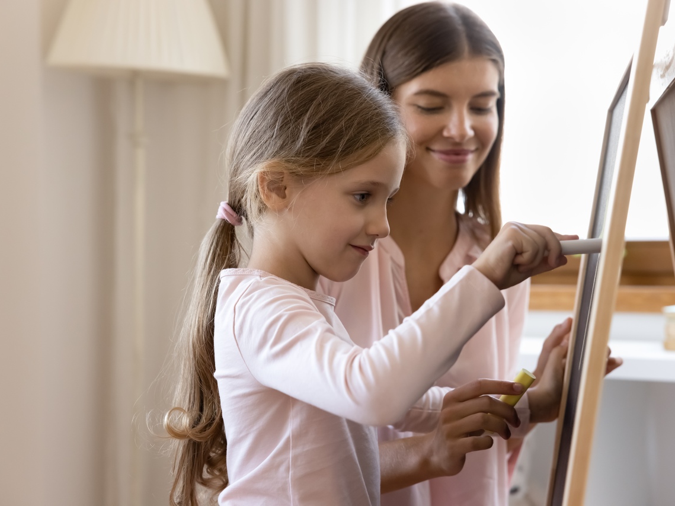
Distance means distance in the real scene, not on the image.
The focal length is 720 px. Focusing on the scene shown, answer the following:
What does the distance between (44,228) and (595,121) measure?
1584mm

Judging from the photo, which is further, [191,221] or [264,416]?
[191,221]

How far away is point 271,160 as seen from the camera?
839 millimetres

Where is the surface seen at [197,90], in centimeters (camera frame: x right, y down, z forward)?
(-40, -47, 205)

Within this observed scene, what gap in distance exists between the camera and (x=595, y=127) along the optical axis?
210 centimetres

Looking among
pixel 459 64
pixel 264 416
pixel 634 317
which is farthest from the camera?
pixel 634 317

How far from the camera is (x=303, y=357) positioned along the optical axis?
2.22 feet

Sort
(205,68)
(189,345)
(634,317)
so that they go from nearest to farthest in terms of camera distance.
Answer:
(189,345) → (205,68) → (634,317)

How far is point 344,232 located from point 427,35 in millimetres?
498

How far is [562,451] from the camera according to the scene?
2.75 ft

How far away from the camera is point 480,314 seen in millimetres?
678

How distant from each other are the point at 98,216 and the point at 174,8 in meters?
0.67

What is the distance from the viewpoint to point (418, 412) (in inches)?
44.3

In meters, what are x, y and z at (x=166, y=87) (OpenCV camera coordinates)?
(-0.50, -0.48, 2.08)

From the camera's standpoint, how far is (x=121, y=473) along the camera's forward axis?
2.05 metres

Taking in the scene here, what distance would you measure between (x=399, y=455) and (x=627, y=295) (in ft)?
4.47

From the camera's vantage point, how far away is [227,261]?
0.97 meters

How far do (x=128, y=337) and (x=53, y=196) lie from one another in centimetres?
45

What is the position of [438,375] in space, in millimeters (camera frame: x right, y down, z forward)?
(94, 115, 666)

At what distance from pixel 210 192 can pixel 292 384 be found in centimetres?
139

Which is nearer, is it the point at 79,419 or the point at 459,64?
the point at 459,64

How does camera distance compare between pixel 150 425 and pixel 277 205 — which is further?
pixel 150 425

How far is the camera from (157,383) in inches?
83.5
